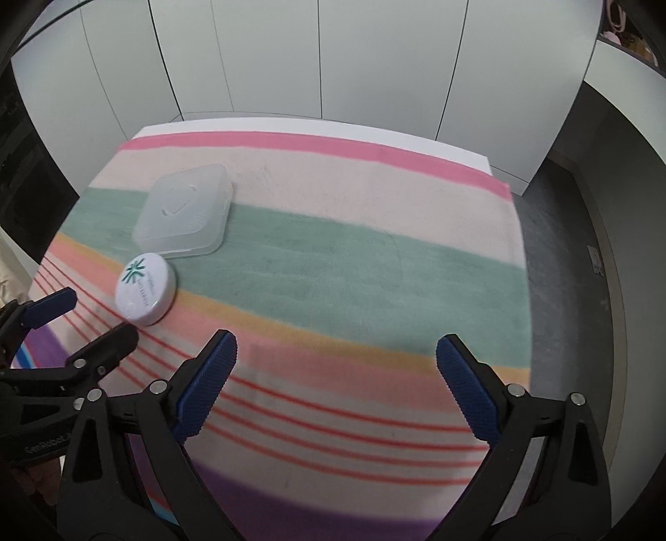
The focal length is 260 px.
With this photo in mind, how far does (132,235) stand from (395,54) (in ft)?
2.887

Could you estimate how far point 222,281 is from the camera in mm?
172

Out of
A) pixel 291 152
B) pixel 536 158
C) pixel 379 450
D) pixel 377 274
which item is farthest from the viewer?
pixel 536 158

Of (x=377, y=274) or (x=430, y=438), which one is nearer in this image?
(x=430, y=438)

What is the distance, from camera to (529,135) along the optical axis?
63.4 centimetres

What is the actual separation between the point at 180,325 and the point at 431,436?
18.1 cm

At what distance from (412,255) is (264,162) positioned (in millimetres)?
169

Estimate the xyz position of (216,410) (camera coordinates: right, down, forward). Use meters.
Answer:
(-0.072, 0.092, 0.127)

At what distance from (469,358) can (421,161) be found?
0.210m

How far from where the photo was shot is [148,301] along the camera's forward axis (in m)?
0.147

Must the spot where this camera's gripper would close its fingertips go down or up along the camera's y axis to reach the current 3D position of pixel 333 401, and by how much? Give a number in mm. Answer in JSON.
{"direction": "down", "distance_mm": 44}

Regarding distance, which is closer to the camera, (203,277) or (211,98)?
(203,277)

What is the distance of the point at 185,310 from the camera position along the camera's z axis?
0.160 m

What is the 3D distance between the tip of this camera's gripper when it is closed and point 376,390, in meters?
0.046

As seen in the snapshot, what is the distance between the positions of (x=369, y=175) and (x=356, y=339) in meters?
0.148

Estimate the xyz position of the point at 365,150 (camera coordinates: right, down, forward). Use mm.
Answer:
(33, -116, 246)

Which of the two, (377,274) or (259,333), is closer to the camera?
(259,333)

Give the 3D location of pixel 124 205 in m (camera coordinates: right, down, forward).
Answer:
(-0.244, -0.067, 0.219)

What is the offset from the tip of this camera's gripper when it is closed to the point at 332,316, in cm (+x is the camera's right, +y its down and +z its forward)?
(-0.2, -0.3, 3.1)

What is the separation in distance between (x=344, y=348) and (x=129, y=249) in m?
0.215

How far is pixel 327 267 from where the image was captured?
17.7 cm

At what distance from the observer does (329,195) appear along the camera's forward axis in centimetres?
21.2

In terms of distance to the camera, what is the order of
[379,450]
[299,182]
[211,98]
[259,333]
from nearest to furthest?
[379,450] → [259,333] → [299,182] → [211,98]

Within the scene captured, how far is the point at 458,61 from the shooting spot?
0.551m

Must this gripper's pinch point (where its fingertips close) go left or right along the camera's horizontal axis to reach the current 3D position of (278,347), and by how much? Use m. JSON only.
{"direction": "left", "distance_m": 0.035}

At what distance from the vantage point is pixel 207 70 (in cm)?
84.2

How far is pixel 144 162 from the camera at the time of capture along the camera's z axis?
25.8 cm
